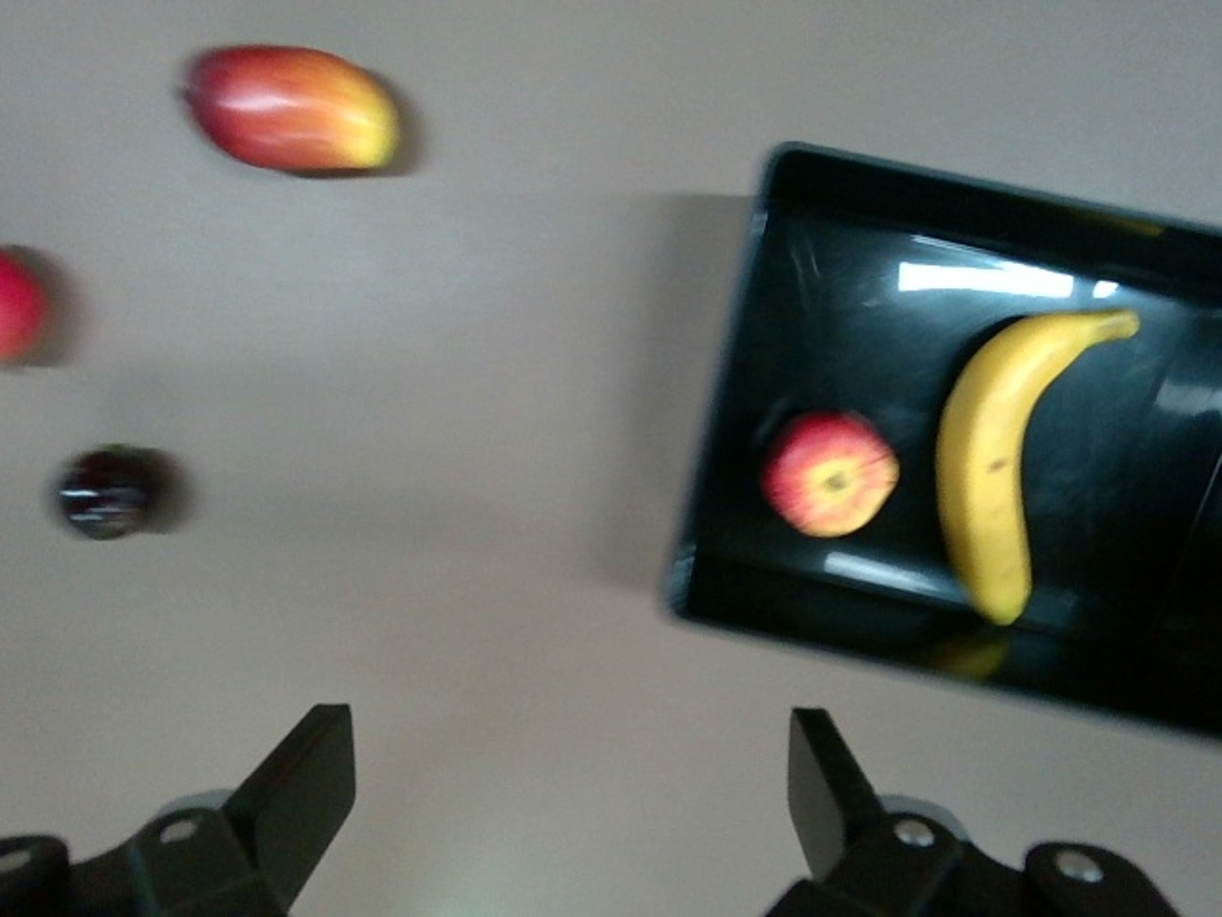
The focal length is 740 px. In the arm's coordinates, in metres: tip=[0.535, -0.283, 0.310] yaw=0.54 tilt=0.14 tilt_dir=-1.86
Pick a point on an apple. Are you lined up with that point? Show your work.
Apple: pixel (829, 476)
Where the gripper would land: (651, 474)
Error right in the picture ≈ 0.100 m
Error up in the picture ≈ 0.011 m
Picture right, in the arm's axes = (cos(yaw), sin(yaw)) = (cos(0.54), sin(0.54)) = (0.858, 0.514)
Picture up, in the arm's axes = (-sin(yaw), cos(yaw)) = (-0.514, 0.858)
Move = error right × picture right + error up × picture up = 0.100 × (0.858, 0.514) + 0.011 × (-0.514, 0.858) = (0.080, 0.061) m
New position = tip + move = (0.535, -0.283) + (0.080, 0.061) = (0.615, -0.222) m
Length of the move = √(0.080² + 0.061²) = 0.101 m
Lined up (within 0.02 m)? 0.101 ≥ 0.02, so no
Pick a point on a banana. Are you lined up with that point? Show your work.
Banana: pixel (995, 396)
Where the gripper would land: (651, 474)
Error right in the picture ≈ 0.194 m
Error up in the picture ≈ 0.051 m
Picture right, in the arm's axes = (cos(yaw), sin(yaw)) = (cos(0.54), sin(0.54)) = (0.858, 0.514)
Picture up, in the arm's axes = (-sin(yaw), cos(yaw)) = (-0.514, 0.858)
Move = error right × picture right + error up × picture up = 0.194 × (0.858, 0.514) + 0.051 × (-0.514, 0.858) = (0.140, 0.143) m
New position = tip + move = (0.535, -0.283) + (0.140, 0.143) = (0.675, -0.140) m
Length of the move = √(0.140² + 0.143²) = 0.200 m
Lined up (within 0.02 m)? 0.200 ≥ 0.02, so no
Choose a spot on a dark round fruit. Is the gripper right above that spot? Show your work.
Dark round fruit: pixel (107, 491)
Where the gripper would land: (651, 474)
Error right in the picture ≈ -0.348 m
Error up in the picture ≈ -0.003 m
Picture right, in the arm's axes = (cos(yaw), sin(yaw)) = (cos(0.54), sin(0.54)) = (0.858, 0.514)
Picture up, in the arm's axes = (-sin(yaw), cos(yaw)) = (-0.514, 0.858)
Move = error right × picture right + error up × picture up = -0.348 × (0.858, 0.514) + (-0.003) × (-0.514, 0.858) = (-0.297, -0.181) m
New position = tip + move = (0.535, -0.283) + (-0.297, -0.181) = (0.238, -0.464) m
Length of the move = √((-0.297)² + (-0.181)²) = 0.348 m
Lined up (within 0.02 m)? 0.348 ≥ 0.02, so no
